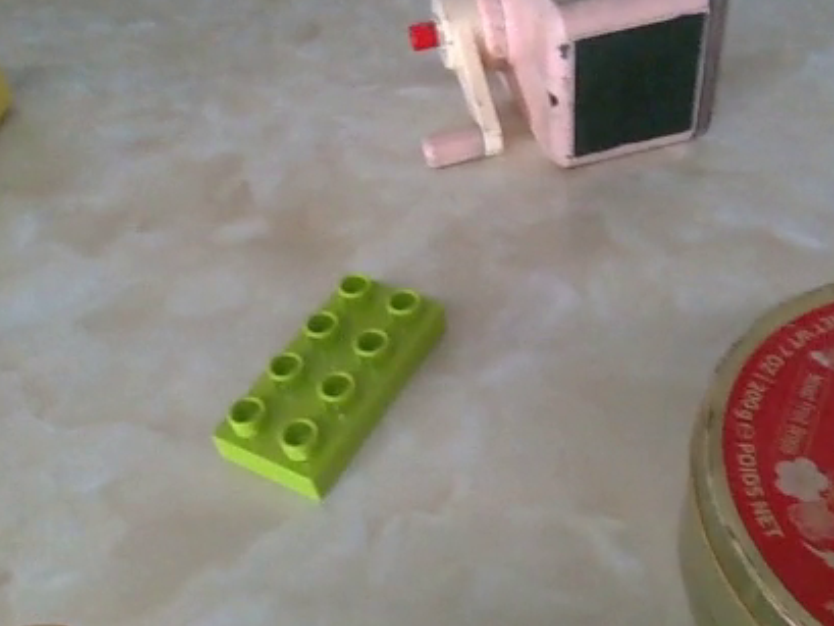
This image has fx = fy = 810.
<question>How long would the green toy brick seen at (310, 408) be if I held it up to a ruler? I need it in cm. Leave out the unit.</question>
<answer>6.1</answer>
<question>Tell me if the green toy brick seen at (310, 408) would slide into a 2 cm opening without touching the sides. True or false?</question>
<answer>False.</answer>
